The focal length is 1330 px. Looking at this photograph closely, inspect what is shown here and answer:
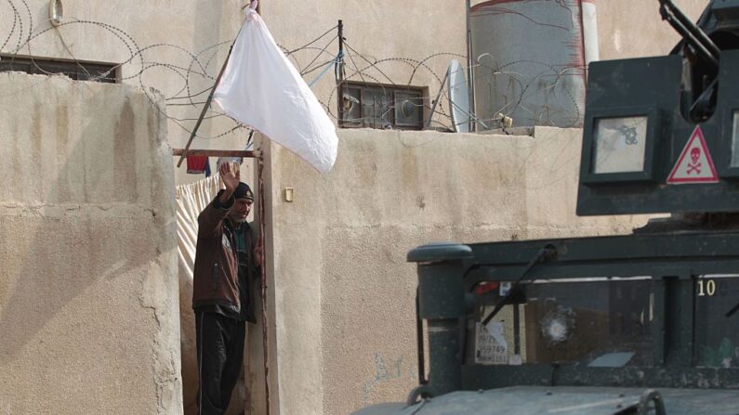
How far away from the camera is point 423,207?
10.4m

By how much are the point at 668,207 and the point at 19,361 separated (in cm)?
446

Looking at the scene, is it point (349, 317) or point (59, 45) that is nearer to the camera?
point (349, 317)

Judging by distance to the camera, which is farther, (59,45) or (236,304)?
(59,45)

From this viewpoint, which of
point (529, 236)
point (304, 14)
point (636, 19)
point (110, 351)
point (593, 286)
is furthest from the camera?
point (636, 19)

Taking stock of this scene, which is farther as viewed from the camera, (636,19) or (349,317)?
(636,19)

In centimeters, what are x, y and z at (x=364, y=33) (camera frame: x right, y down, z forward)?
(-5, -195, 1490)

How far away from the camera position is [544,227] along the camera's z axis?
37.0 ft

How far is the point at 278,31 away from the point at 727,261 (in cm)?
952

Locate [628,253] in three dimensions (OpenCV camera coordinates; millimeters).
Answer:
(1074, 192, 5492)

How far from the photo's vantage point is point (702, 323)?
5.30m

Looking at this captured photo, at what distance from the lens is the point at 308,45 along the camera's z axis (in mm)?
14219

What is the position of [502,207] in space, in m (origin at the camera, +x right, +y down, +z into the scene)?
(1.10, 0.00, 10.98)

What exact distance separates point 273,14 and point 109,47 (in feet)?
6.15

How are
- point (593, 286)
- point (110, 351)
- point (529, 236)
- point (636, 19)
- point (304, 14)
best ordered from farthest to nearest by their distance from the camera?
point (636, 19)
point (304, 14)
point (529, 236)
point (110, 351)
point (593, 286)

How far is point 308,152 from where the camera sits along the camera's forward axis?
29.8 ft

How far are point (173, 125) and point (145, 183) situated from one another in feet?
14.9

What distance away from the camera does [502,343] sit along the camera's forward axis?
5.76 meters

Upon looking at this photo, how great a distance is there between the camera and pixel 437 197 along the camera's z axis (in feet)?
34.5

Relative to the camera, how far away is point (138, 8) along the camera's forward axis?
530 inches

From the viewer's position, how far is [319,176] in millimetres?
9883

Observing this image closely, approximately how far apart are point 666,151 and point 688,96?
306 millimetres

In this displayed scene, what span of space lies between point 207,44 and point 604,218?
4.71 meters
